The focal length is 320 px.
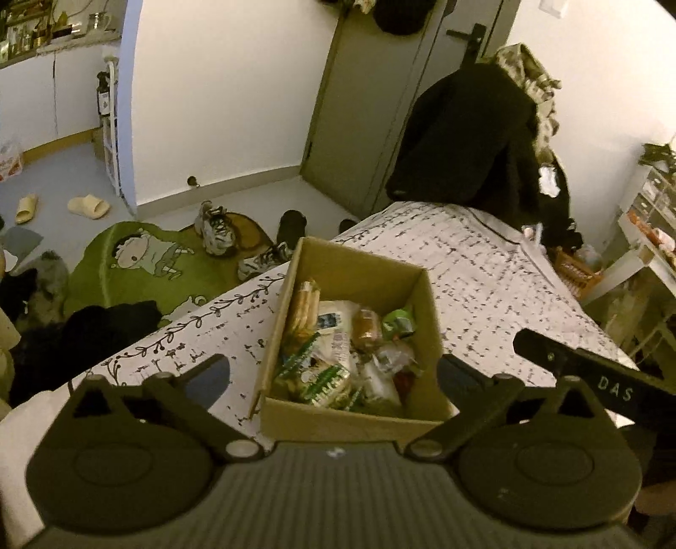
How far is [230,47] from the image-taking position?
0.893 meters

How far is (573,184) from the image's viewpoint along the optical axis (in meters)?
0.792

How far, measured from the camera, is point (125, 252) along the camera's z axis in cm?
94.7

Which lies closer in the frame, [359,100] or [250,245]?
[250,245]

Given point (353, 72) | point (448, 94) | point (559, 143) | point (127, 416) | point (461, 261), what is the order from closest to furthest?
1. point (127, 416)
2. point (461, 261)
3. point (448, 94)
4. point (559, 143)
5. point (353, 72)

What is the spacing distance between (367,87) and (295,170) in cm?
60.6

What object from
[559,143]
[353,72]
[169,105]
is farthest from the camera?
[353,72]

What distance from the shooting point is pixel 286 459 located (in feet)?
0.183

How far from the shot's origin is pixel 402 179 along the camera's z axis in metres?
0.727

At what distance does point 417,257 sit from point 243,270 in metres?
0.645

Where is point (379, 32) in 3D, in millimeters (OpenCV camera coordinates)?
(191, -1073, 1025)

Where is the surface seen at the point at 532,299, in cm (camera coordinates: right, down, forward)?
(38.0, 3.4, 51.8)

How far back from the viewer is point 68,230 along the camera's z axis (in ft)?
3.048

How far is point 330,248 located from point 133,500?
32.5 centimetres

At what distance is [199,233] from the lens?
3.587ft

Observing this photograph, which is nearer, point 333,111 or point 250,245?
point 250,245

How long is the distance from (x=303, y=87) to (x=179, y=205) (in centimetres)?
78.7

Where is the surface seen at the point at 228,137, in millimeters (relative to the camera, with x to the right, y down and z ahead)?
(-454, -616, 1190)

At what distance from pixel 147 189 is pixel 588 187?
1.621 meters

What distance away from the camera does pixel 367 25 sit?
3.409ft

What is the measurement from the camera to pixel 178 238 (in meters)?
1.064

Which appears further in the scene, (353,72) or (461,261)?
(353,72)

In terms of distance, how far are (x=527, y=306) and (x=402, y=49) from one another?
112.4 cm
